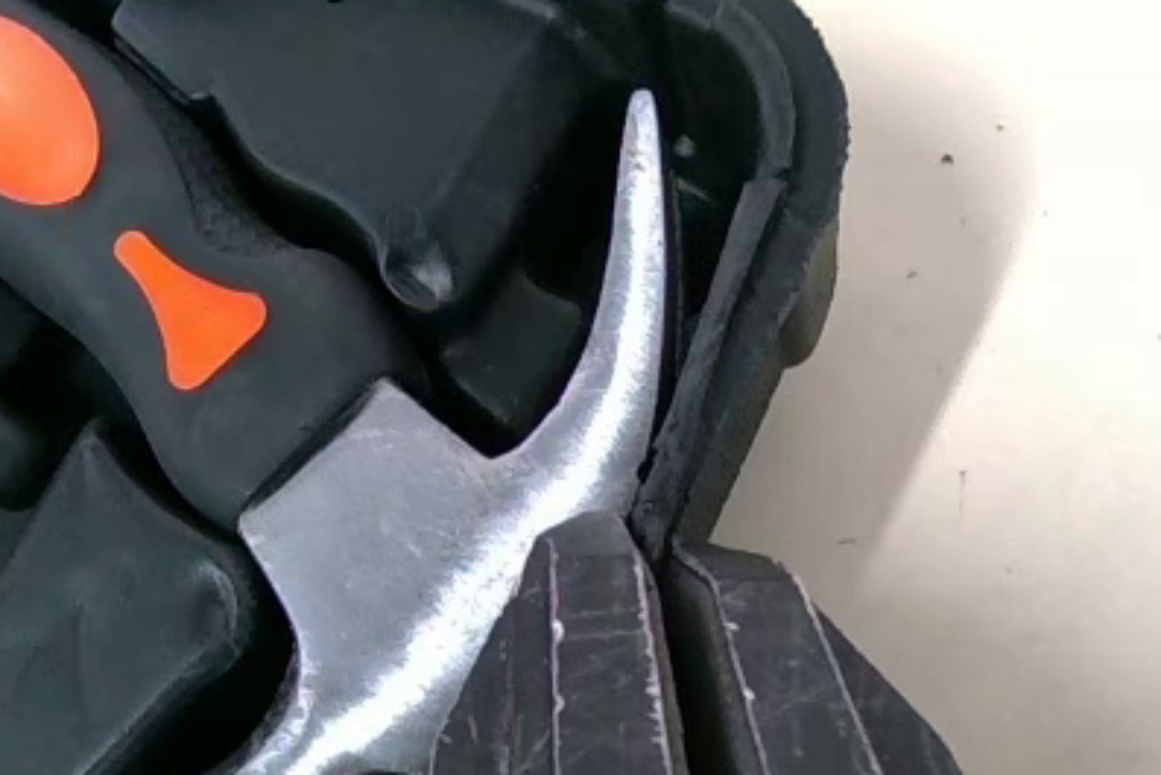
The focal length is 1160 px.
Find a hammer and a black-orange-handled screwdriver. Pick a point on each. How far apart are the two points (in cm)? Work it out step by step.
Hammer: pixel (387, 533), depth ≈ 11.0 cm
Black-orange-handled screwdriver: pixel (238, 337), depth ≈ 11.3 cm
Offset in the image plane ≈ 2.4 cm
Depth offset = 11.3 − 11.0 = 0.3 cm
Distance = √(offset in the image plane² + depth offset²) = √(2.4² + 0.3²) = 2.4 cm
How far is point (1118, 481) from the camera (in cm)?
12.3
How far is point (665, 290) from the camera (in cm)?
10.8
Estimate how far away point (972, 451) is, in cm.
12.7
